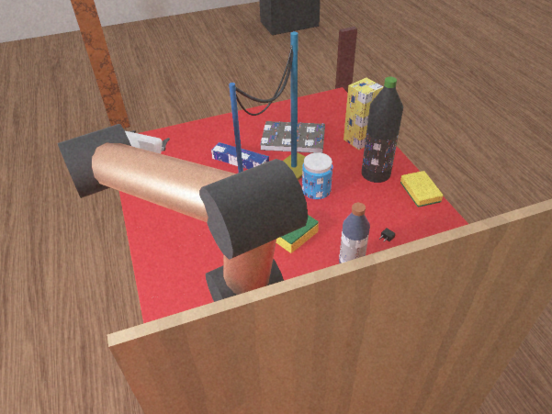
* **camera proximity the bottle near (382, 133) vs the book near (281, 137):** the bottle
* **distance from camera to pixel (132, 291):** 2.05 m
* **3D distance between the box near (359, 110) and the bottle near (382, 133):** 0.18 m
